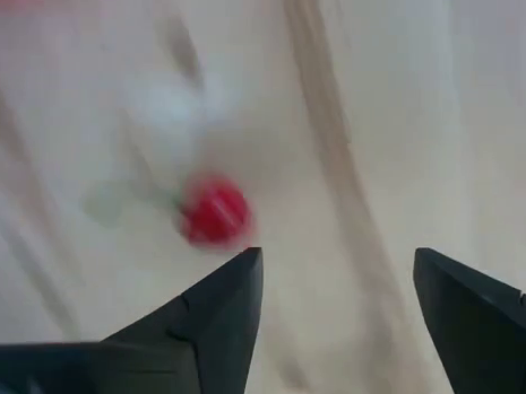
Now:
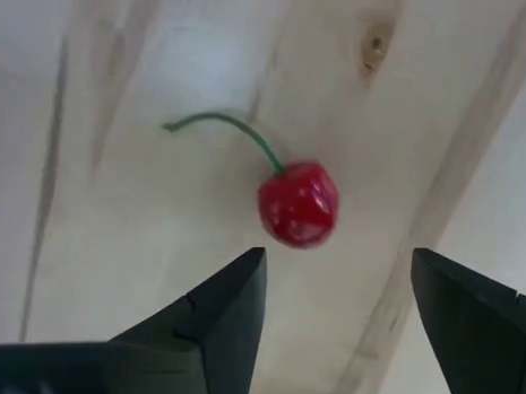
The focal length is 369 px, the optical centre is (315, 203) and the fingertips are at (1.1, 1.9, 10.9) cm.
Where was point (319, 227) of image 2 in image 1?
[238, 227]
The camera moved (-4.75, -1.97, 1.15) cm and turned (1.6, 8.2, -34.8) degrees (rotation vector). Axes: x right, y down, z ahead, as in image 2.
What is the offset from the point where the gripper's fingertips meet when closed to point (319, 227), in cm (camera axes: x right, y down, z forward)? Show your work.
In image 1: (238, 227)
Lens distortion: small
Without the rotation = (238, 227) rotated by (-1.6, -8.2, 34.8) degrees = (181, 172)
Parallax in x = 181 - 319 = -138 px
Pixels from centre = 181 - 315 = -134 px
Depth = (focal length * move right - pixels from centre * move ahead) / parallax = (369 * (-4.75) - (-134) * 1.15) / (-138) = (-1752.75 - (-154.1)) / (-138) = -1598.65 / (-138) = 11.6 cm
Right of the camera = (x - centre x) * depth / focal length = (319 - 315) * 11.6 / 369 = 0.1 cm
Down from the camera = (y - centre y) * depth / focal length = (227 - 203) * 11.6 / 369 = 0.8 cm
Offset = (right, down, depth) - fingertips = (0.1, 0.8, 11.6) - (1.1, 1.9, 10.9) = (-1.0, -1.1, 0.7) cm
Is that point where the fingertips would close? maybe
